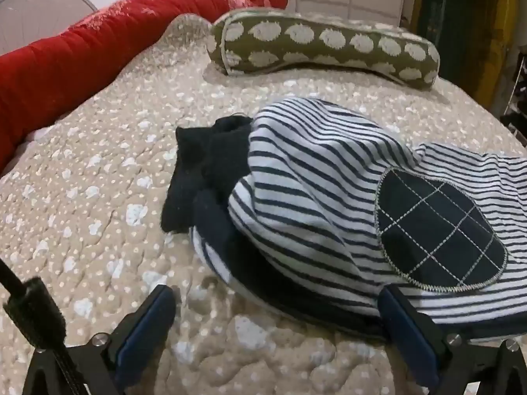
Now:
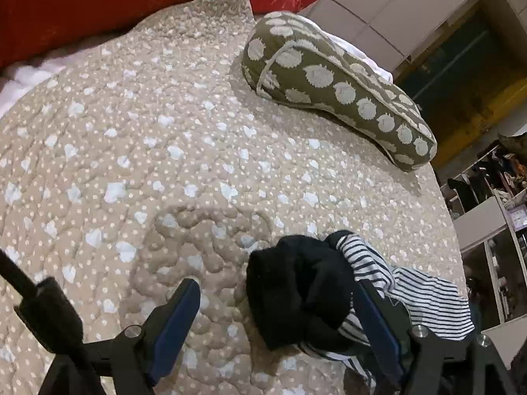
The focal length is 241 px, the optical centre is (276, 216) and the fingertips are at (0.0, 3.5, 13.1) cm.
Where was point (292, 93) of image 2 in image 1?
[255, 58]
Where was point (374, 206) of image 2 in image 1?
[381, 112]
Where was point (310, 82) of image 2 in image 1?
[261, 39]
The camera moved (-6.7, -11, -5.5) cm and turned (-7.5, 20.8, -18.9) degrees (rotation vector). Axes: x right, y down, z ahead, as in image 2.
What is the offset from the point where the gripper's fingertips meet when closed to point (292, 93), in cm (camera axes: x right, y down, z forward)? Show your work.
Match in image 1: (255, 58)
Lens distortion: too large to triangulate
Depth by eye ≈ 30.3 cm
Right of the camera ≈ 2.2 cm
Down from the camera ≈ -17.1 cm
Offset = (right, down, depth) − fingertips = (2.2, -17.1, 30.3) − (0.0, 3.5, 13.1) = (2.2, -20.6, 17.2) cm
Is that point where the fingertips would close? no
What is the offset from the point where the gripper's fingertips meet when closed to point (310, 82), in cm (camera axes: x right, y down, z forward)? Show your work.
Match in image 1: (261, 39)
Lens distortion: too large to triangulate
Depth by eye ≈ 28.0 cm
Right of the camera ≈ 4.5 cm
Down from the camera ≈ -17.8 cm
Offset = (right, down, depth) − fingertips = (4.5, -17.8, 28.0) − (0.0, 3.5, 13.1) = (4.5, -21.3, 14.9) cm
Is that point where the fingertips would close? no
